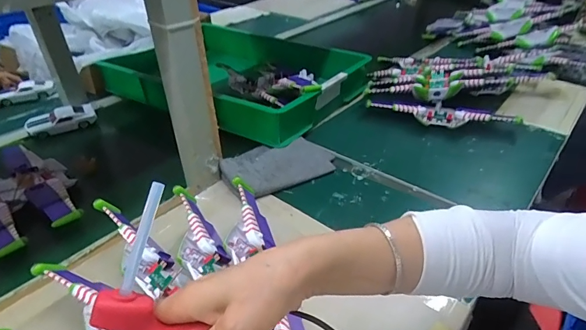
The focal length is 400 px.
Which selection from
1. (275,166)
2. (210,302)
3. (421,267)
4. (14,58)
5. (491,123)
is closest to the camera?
(210,302)

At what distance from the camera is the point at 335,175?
669 millimetres

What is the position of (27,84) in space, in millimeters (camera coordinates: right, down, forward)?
(-635, -192, 946)

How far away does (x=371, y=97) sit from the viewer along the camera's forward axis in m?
0.840

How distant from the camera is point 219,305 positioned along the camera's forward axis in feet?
0.873

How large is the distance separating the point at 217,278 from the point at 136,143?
2.717 feet

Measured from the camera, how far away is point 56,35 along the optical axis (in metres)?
0.802

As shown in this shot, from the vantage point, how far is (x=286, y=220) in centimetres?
57.9

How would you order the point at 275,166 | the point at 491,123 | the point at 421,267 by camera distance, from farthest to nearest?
1. the point at 491,123
2. the point at 275,166
3. the point at 421,267

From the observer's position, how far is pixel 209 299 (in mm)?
266

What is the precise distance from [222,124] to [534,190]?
545 mm

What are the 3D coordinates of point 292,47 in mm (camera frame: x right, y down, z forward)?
(-2, -301, 1013)

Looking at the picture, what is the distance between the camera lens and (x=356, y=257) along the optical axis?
302 mm

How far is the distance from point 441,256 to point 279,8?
200.8 cm

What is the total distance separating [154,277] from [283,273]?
19.2 centimetres

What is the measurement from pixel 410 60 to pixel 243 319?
896mm

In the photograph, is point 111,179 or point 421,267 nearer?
point 421,267

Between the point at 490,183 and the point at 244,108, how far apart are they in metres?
0.436

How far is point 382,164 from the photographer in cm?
69.3

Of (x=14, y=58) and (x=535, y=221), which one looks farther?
(x=14, y=58)

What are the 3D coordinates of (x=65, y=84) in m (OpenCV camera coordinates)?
(-0.495, -0.176, 0.861)

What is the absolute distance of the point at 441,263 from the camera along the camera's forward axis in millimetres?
324

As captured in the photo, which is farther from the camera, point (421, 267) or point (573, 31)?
point (573, 31)
